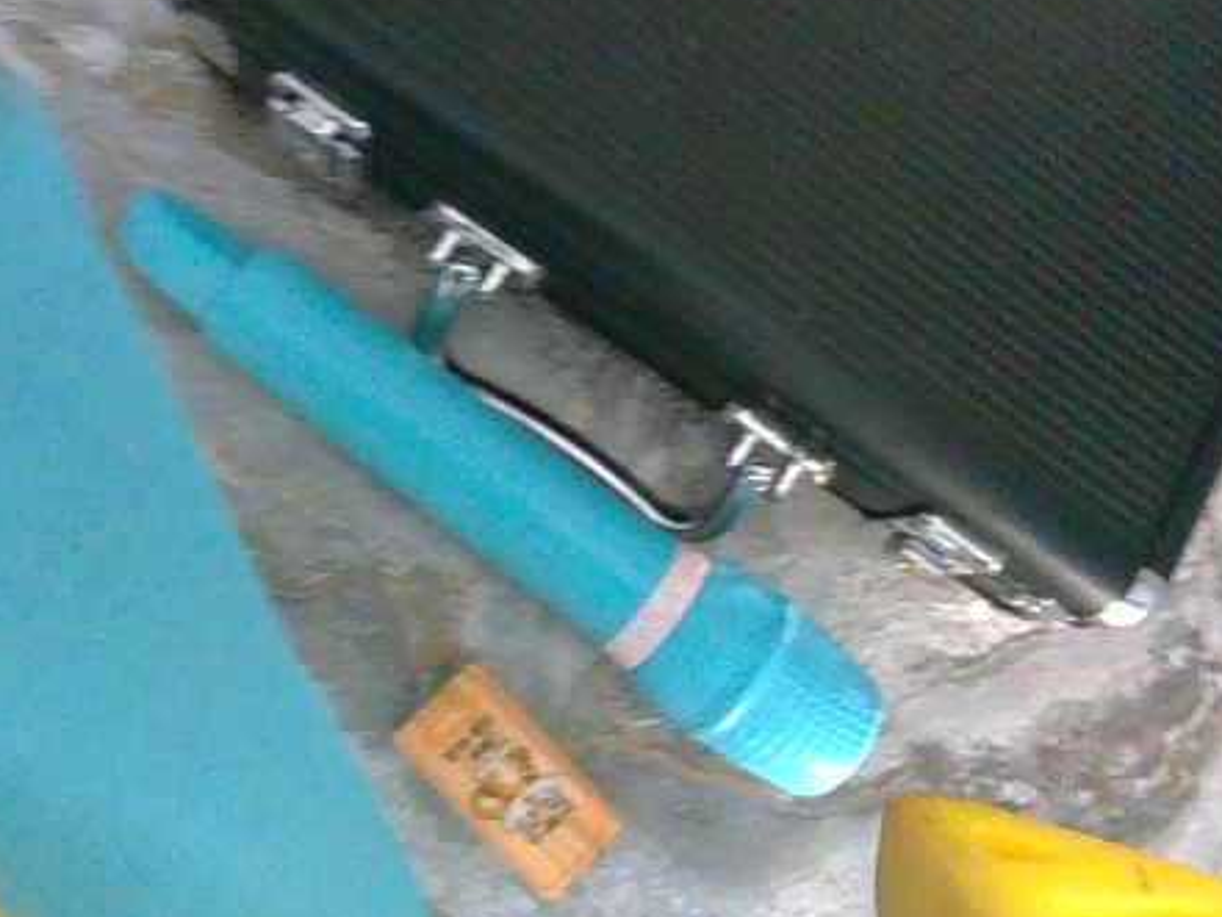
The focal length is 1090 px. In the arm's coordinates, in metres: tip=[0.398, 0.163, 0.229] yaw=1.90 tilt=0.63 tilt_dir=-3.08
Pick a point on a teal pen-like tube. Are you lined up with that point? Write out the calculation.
Teal pen-like tube: pixel (508, 500)
Spot straight below the gripper: (466, 705)
Error right in the image ≈ 0.009 m
Error up in the image ≈ 0.052 m
Image right, in the arm's axes = (cos(yaw), sin(yaw)) = (cos(1.90), sin(1.90)) = (-0.323, 0.946)
Image up, in the arm's axes = (-sin(yaw), cos(yaw)) = (-0.946, -0.323)
Move = error right × image right + error up × image up = 0.009 × (-0.323, 0.946) + 0.052 × (-0.946, -0.323) = (-0.052, -0.008) m
New position = tip + move = (0.398, 0.163) + (-0.052, -0.008) = (0.346, 0.155) m
Length of the move = √((-0.052)² + (-0.008)²) = 0.053 m
Lined up (within 0.02 m)? 0.053 ≥ 0.02, so no
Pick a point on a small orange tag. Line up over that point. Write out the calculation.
Small orange tag: pixel (508, 782)
Spot straight below the gripper: (466, 705)
Error right in the image ≈ 0.011 m
Error up in the image ≈ -0.020 m
Image right, in the arm's axes = (cos(yaw), sin(yaw)) = (cos(1.90), sin(1.90)) = (-0.323, 0.946)
Image up, in the arm's axes = (-sin(yaw), cos(yaw)) = (-0.946, -0.323)
Move = error right × image right + error up × image up = 0.011 × (-0.323, 0.946) + (-0.020) × (-0.946, -0.323) = (0.015, 0.017) m
New position = tip + move = (0.398, 0.163) + (0.015, 0.017) = (0.413, 0.180) m
Length of the move = √(0.015² + 0.017²) = 0.023 m
Lined up already (within 0.02 m)? 0.023 ≥ 0.02, so no
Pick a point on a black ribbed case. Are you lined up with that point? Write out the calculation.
Black ribbed case: pixel (816, 112)
Spot straight below the gripper: (466, 705)
Error right in the image ≈ 0.084 m
Error up in the image ≈ 0.146 m
Image right, in the arm's axes = (cos(yaw), sin(yaw)) = (cos(1.90), sin(1.90)) = (-0.323, 0.946)
Image up, in the arm's axes = (-sin(yaw), cos(yaw)) = (-0.946, -0.323)
Move = error right × image right + error up × image up = 0.084 × (-0.323, 0.946) + 0.146 × (-0.946, -0.323) = (-0.165, 0.032) m
New position = tip + move = (0.398, 0.163) + (-0.165, 0.032) = (0.233, 0.195) m
Length of the move = √((-0.165)² + 0.032²) = 0.168 m
Lined up (within 0.02 m)? 0.168 ≥ 0.02, so no
